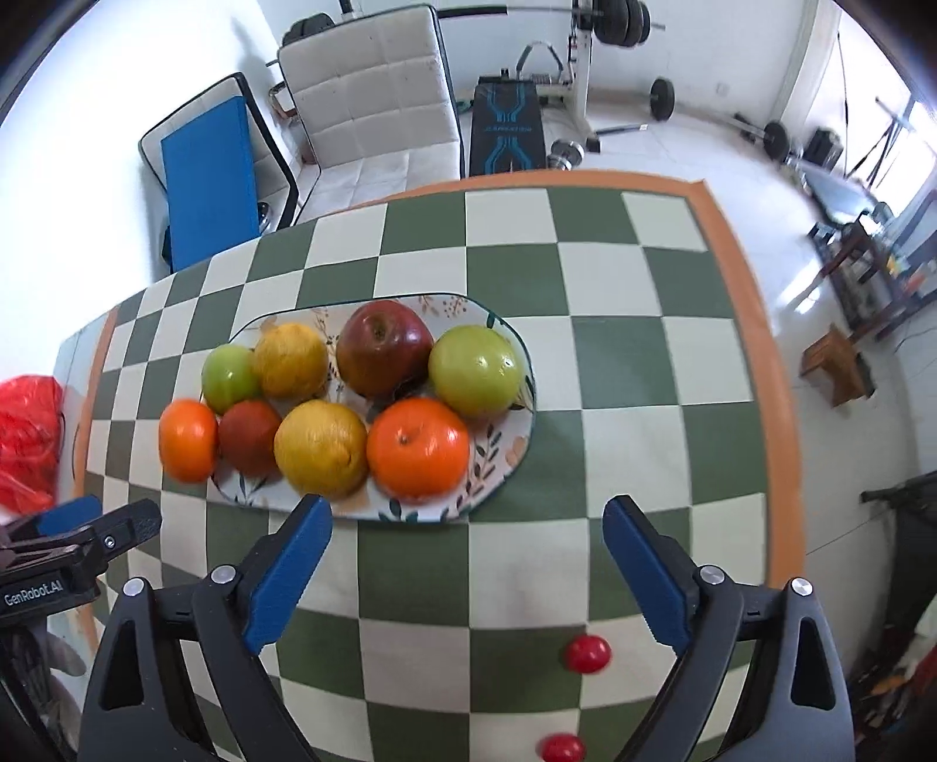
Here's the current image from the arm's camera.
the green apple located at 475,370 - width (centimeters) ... 5.5
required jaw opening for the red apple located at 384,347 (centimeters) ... 6.0
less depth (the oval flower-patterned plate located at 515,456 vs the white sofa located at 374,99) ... oval flower-patterned plate
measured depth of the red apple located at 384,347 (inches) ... 8.0
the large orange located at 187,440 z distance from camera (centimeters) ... 18.8
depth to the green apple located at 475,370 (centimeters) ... 19.8
